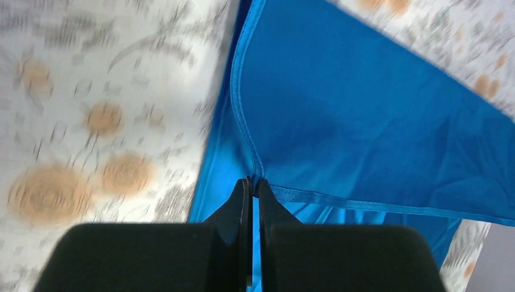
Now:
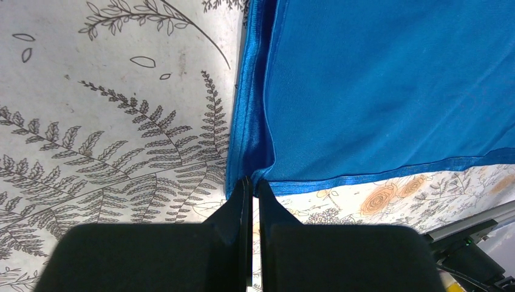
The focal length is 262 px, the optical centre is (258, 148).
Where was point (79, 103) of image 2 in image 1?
out of view
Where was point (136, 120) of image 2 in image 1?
out of view
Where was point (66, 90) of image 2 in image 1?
out of view
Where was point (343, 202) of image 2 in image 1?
out of view
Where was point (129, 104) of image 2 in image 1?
out of view
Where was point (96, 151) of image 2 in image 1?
out of view
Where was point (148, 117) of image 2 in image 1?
out of view
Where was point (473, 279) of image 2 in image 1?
out of view
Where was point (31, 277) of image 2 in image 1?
out of view
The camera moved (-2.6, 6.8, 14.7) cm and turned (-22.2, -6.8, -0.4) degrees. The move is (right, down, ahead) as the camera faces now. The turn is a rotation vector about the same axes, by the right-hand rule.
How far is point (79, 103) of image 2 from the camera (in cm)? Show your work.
Same point in image 1: out of view, so can't triangulate
Depth ≈ 9.6 cm
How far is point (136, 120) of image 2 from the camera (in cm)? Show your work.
Same point in image 1: out of view, so can't triangulate
Depth ≈ 10.8 cm
